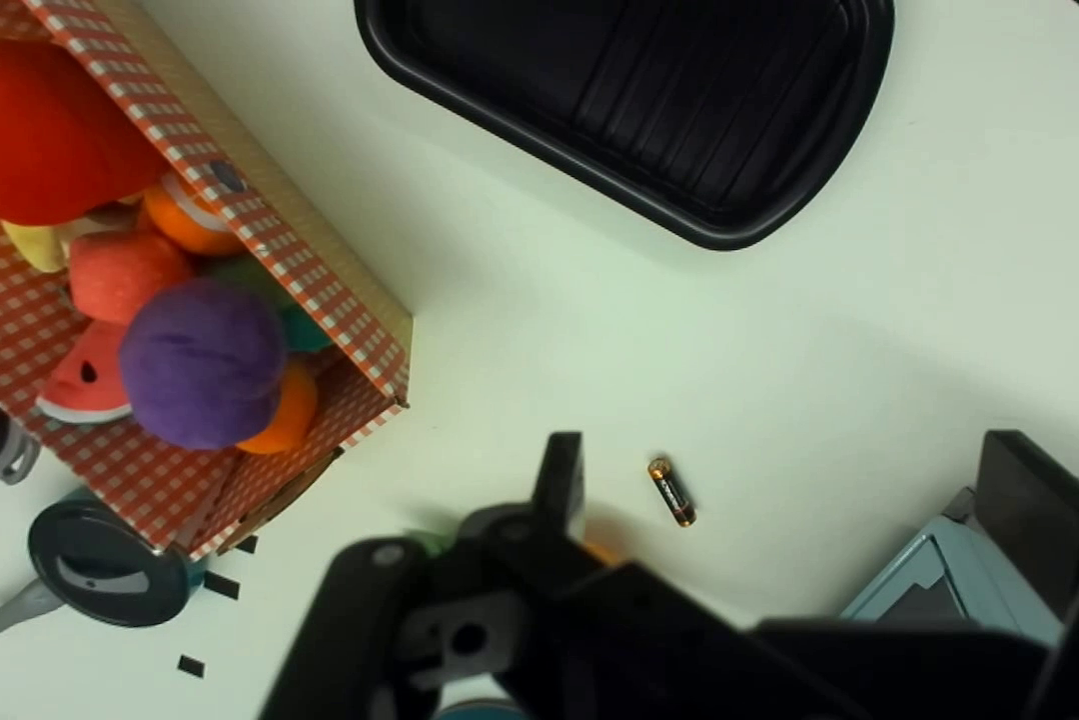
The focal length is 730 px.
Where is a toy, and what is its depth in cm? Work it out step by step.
Position in the image: (205, 351)
Edges: (177, 444), (228, 287)
Span in pixels = sqrt((228 - 177)^2 + (444 - 287)^2) = 165 px
Actual span: about 7.5 cm
Distance from the camera = focal length * actual span / span in pixels = 730 * 7.5 / 165 = 33.2 cm
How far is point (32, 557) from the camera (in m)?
0.51
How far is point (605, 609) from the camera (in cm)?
9.0
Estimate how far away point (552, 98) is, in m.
0.39
